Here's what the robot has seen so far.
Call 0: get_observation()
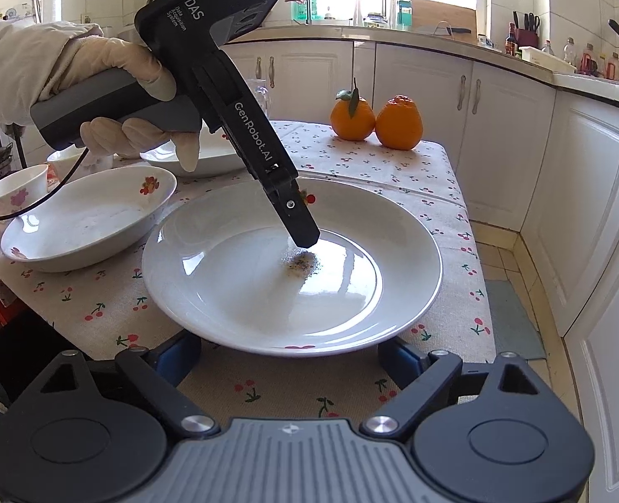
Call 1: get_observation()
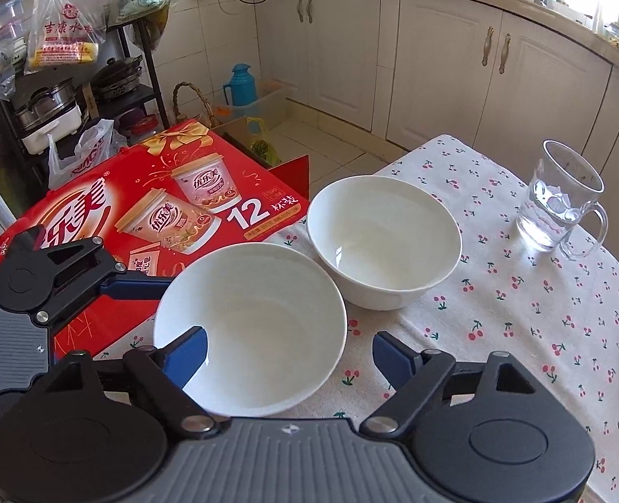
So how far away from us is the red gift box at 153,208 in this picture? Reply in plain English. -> It's 34.1 cm away.
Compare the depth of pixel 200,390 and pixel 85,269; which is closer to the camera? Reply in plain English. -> Pixel 200,390.
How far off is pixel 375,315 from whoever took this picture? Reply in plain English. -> Roughly 22.3 cm from the viewpoint.
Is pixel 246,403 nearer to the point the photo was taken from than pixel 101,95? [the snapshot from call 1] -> Yes.
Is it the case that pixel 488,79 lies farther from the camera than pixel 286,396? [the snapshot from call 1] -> Yes.
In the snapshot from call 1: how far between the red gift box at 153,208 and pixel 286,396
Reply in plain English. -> Just about 29.6 cm.
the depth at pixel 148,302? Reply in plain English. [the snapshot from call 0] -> Somewhere near 17.6 cm.
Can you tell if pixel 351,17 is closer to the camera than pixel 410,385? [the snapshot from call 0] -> No.
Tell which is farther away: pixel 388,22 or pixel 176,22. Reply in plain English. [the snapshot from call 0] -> I think pixel 388,22.
